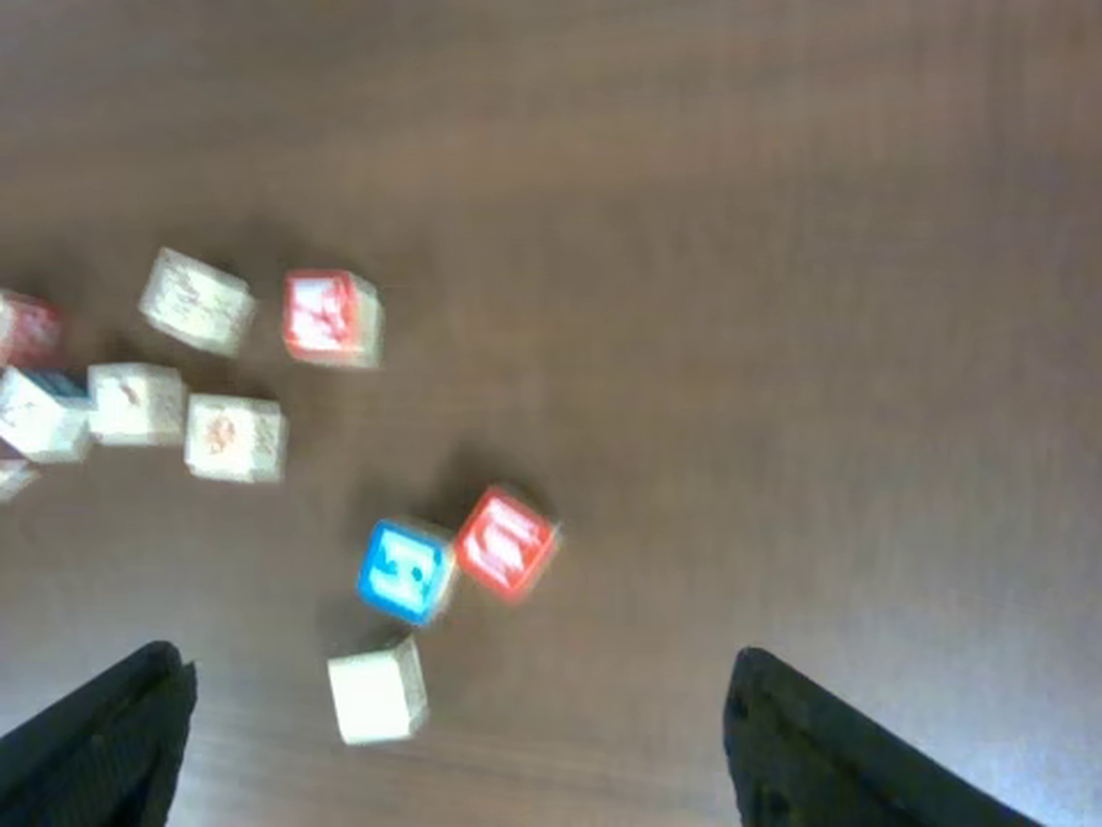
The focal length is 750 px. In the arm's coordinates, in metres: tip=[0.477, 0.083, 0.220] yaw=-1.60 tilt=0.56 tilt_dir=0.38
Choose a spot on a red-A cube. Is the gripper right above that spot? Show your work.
Red-A cube: pixel (508, 540)
Going straight down, the gripper lands at: (586, 538)
Error right in the image ~ -0.028 m
Error up in the image ~ 0.000 m
Image right, in the arm's axes = (cos(yaw), sin(yaw)) = (cos(-1.60), sin(-1.60)) = (-0.029, -1.000)
Image up, in the arm's axes = (-sin(yaw), cos(yaw)) = (1.000, -0.029)
Move = error right * image right + error up * image up = -0.028 * (-0.029, -1.000) + 0.000 * (1.000, -0.029) = (0.001, 0.028) m
Target = tip + move = (0.477, 0.083) + (0.001, 0.028) = (0.478, 0.111) m
Length of the move = sqrt(0.001**2 + 0.028**2) = 0.028 m
Lined up (within 0.02 m)? 0.028 >= 0.02, so no
